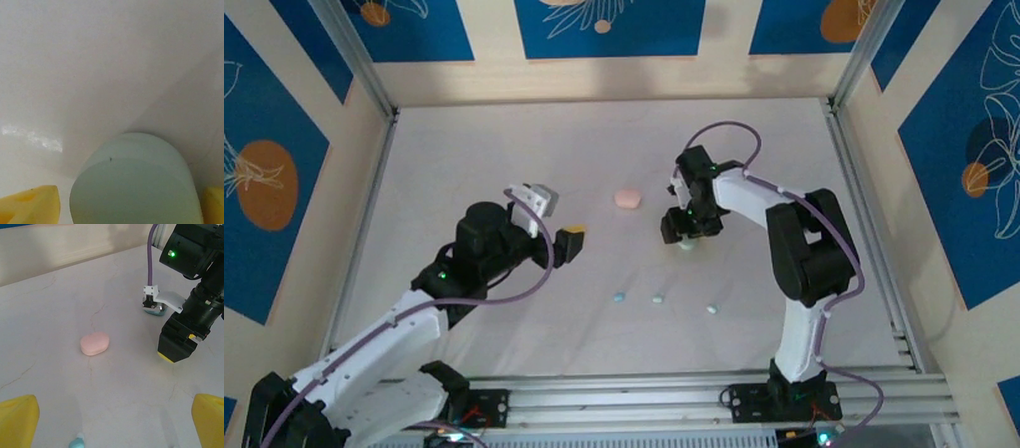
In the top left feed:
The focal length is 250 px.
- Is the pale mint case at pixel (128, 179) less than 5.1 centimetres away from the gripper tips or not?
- Yes.
